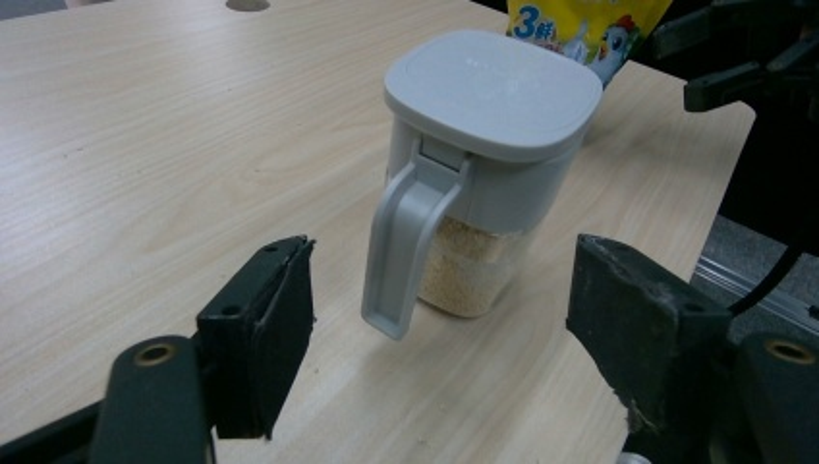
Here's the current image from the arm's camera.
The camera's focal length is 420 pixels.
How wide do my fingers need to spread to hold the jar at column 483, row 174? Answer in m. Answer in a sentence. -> The width of the jar at column 483, row 174 is 0.068 m.
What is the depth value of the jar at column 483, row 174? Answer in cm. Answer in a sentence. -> In camera coordinates, the jar at column 483, row 174 has a depth of 14.8 cm.
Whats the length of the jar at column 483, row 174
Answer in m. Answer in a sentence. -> Based on the photo, the length of the jar at column 483, row 174 is estimated at 0.141 m.
